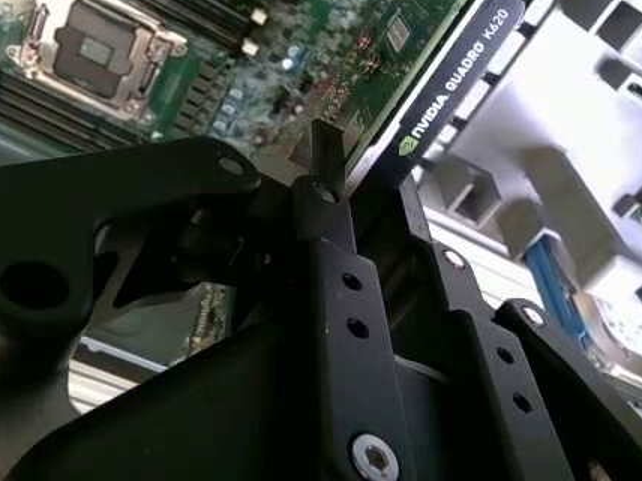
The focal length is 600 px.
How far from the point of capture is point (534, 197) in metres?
0.449

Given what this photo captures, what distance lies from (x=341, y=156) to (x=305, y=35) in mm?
257

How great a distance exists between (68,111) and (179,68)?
0.086 meters

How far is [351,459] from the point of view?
0.064 metres

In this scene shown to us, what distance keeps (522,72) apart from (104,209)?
1.220 ft

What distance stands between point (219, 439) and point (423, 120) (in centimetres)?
8.2

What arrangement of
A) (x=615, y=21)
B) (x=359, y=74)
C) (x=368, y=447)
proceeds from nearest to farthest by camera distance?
(x=368, y=447) → (x=359, y=74) → (x=615, y=21)

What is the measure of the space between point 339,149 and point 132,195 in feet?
0.196

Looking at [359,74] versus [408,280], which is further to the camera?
[359,74]

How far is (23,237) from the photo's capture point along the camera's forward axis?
2.82 inches

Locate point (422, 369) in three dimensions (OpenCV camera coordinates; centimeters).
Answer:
(1.5, 1.9, 9.2)

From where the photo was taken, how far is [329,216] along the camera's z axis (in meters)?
0.109

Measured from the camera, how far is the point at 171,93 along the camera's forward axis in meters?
0.391

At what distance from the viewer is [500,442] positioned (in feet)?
0.249

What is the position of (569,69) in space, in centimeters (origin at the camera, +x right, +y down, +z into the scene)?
(17.0, -11.7, 39.3)

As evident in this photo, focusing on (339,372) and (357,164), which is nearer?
(339,372)

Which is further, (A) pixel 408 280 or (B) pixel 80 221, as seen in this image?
(A) pixel 408 280

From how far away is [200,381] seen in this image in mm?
73

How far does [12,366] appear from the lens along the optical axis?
6.6cm

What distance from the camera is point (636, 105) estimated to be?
404 millimetres

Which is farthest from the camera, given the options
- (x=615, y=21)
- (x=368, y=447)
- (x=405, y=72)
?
(x=615, y=21)

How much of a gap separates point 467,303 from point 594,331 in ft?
0.985

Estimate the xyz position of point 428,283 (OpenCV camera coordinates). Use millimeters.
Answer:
(20, 8, 113)
